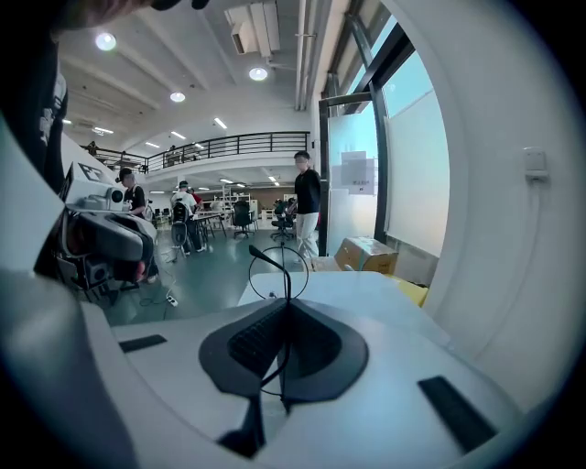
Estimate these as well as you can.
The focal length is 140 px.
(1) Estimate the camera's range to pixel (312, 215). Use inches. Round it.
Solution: roughly 81 in
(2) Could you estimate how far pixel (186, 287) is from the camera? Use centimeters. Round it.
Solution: roughly 158 cm
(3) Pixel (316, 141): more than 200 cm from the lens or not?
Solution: yes
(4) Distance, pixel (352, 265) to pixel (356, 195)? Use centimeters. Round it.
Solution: roughly 117 cm
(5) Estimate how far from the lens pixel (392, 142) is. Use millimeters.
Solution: roughly 1127 mm
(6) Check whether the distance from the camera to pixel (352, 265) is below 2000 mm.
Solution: yes
